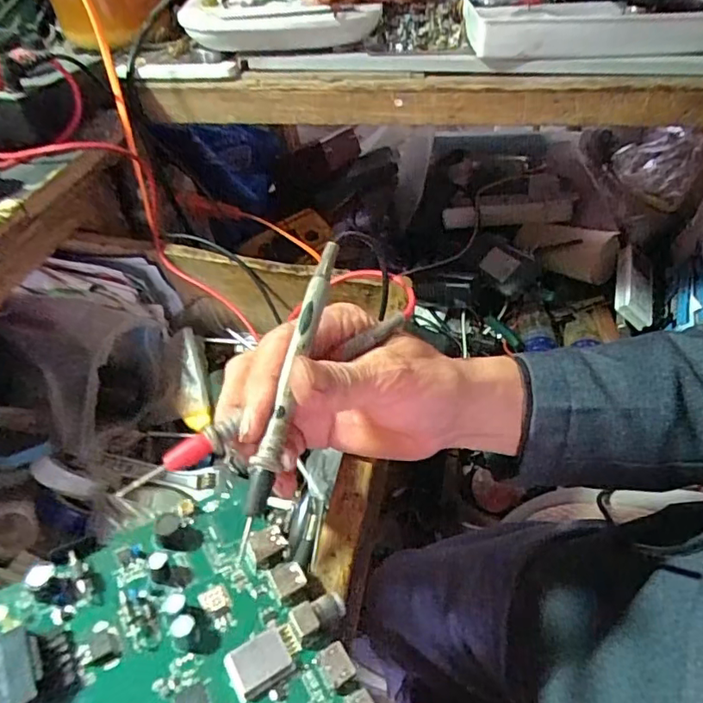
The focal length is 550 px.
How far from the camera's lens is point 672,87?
0.382 m

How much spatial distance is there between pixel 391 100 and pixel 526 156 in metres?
0.446

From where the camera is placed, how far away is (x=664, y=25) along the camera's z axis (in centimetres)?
38.2

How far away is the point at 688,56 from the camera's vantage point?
0.385 metres

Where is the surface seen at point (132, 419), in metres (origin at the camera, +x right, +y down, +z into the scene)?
(-0.168, 0.051, 0.439)

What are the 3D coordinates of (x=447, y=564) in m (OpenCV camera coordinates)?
(0.088, 0.191, 0.502)

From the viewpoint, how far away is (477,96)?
41.3 centimetres

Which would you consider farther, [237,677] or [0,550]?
[0,550]

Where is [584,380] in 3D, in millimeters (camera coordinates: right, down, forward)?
(139, 17, 321)

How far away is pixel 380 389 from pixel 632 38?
34.3 cm

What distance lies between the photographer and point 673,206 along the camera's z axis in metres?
0.660

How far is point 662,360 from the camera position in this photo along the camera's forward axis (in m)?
0.339

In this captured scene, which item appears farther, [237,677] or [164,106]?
[164,106]

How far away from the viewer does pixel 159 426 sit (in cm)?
45.1

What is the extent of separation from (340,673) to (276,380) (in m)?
0.126

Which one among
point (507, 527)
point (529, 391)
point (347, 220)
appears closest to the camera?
point (529, 391)

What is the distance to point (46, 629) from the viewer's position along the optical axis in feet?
0.827

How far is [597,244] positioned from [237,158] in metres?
0.547

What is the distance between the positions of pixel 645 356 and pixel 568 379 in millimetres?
65

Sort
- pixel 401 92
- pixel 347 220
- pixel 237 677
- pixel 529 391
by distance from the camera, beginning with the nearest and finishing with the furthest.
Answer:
pixel 237 677, pixel 529 391, pixel 401 92, pixel 347 220

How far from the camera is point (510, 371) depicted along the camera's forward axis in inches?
12.33

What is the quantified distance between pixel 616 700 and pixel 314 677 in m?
0.200

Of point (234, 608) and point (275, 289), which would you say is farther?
point (275, 289)
